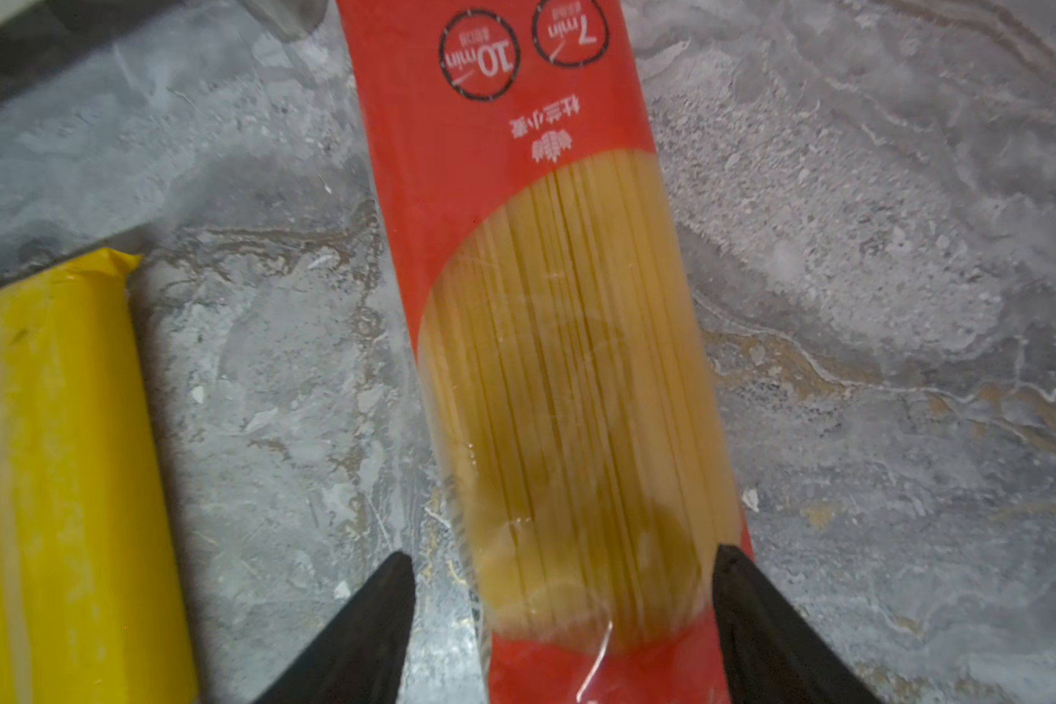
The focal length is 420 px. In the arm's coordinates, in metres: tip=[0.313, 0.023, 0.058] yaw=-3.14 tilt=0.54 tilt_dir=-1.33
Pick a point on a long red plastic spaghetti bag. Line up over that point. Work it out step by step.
Long red plastic spaghetti bag: at (557, 355)
Spot straight below the gripper: (560, 542)
Gap right in the picture ≈ -0.001 m
Gap up in the picture ≈ 0.046 m
Picture right, in the arm's axes = (cos(yaw), sin(yaw)) = (cos(-3.14), sin(-3.14)) = (-1.000, -0.002)
Picture up, in the arm's axes = (-sin(yaw), cos(yaw)) = (0.002, -1.000)
Move = gap right · picture right + gap up · picture up = -0.001 · (-1.000, -0.002) + 0.046 · (0.002, -1.000) = (0.001, -0.046) m
New position = tip + move = (0.313, 0.023) + (0.001, -0.046) = (0.314, -0.023) m
Length of the move = √(0.001² + (-0.046)²) = 0.046 m
Lined up before moving (within 0.02 m)? 0.046 ≥ 0.02, so no
